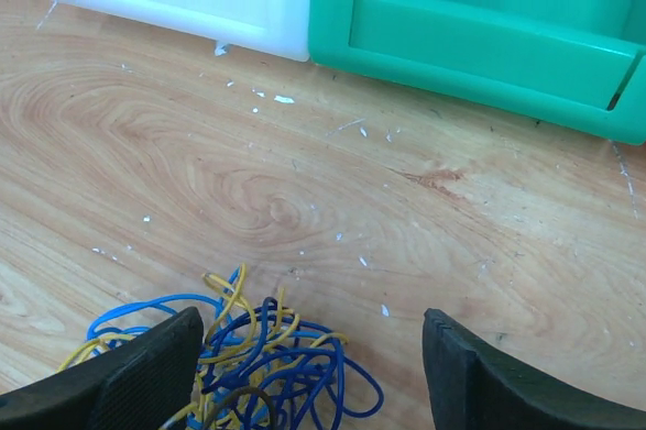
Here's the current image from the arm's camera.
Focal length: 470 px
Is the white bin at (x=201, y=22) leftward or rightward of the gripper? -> Left
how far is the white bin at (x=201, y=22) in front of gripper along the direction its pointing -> About 10.7 centimetres
